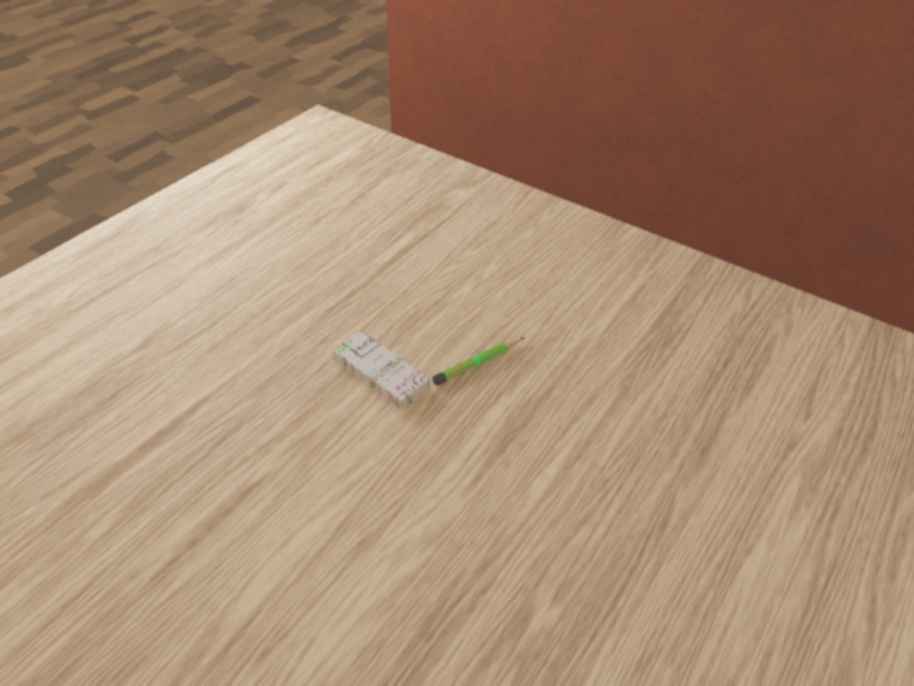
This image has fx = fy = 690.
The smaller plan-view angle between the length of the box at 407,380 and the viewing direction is 51°.
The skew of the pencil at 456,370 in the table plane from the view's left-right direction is 35°.
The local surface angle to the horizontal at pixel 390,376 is 0°.
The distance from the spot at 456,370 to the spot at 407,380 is 5cm.
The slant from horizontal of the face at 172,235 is 0°.
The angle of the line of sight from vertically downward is 45°.
